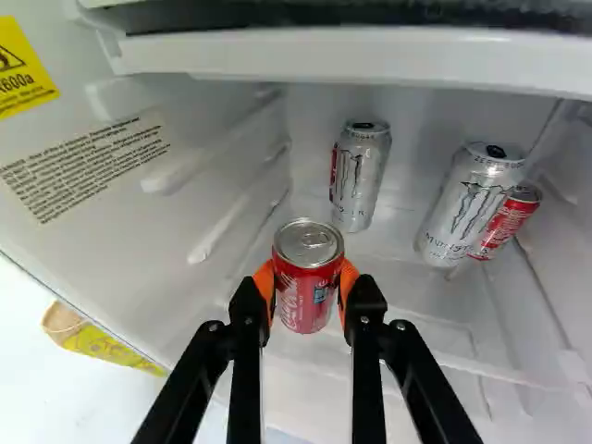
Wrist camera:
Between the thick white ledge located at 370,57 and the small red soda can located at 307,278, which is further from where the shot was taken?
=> The small red soda can
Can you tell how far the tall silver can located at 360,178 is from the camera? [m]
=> Roughly 0.277 m
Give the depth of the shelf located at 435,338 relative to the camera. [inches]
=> Roughly 14.9 in
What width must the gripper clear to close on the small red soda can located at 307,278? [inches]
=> Roughly 1.8 in
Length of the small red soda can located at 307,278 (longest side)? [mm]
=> Roughly 101 mm
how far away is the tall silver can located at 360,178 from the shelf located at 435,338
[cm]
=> Roughly 31.2 cm
